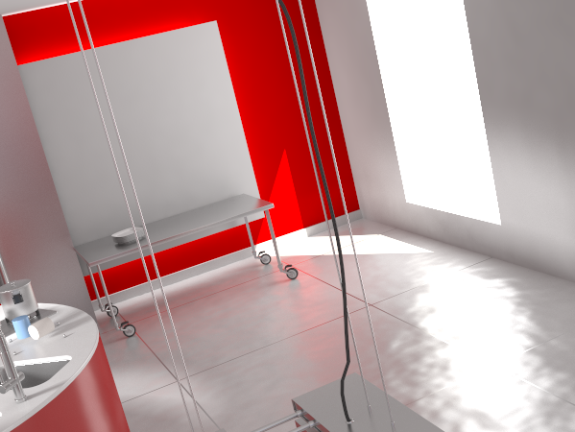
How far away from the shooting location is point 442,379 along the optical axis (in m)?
4.83

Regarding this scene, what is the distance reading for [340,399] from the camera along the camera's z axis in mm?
1122

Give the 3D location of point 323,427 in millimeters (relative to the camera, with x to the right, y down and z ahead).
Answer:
(45, 269, 1076)

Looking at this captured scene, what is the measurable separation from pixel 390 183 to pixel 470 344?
2829mm

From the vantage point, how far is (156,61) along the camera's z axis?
7.28m

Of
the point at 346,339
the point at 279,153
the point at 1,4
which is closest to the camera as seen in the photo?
the point at 346,339

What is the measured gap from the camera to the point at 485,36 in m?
5.82

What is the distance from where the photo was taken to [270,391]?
206 inches

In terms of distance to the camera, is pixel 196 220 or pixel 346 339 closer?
pixel 346 339

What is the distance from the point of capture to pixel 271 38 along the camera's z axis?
796cm

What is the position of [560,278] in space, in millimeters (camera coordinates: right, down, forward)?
(1904, 439, 5846)

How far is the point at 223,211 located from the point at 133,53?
1515 millimetres

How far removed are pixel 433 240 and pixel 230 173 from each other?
1.90 meters

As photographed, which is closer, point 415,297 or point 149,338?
point 415,297

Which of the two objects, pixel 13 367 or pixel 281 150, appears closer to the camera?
pixel 13 367

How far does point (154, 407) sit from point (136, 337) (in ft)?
4.57

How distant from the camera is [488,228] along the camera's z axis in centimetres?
651

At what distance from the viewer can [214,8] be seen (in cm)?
772

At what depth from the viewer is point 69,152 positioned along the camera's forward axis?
7113mm

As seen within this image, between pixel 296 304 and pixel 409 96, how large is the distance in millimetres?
2194

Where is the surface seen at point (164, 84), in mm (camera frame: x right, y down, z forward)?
(-1042, -1123, 7334)

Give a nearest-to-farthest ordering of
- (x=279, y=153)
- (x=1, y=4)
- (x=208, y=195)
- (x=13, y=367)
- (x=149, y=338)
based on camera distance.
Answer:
1. (x=13, y=367)
2. (x=1, y=4)
3. (x=149, y=338)
4. (x=208, y=195)
5. (x=279, y=153)

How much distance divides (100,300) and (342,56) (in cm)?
310
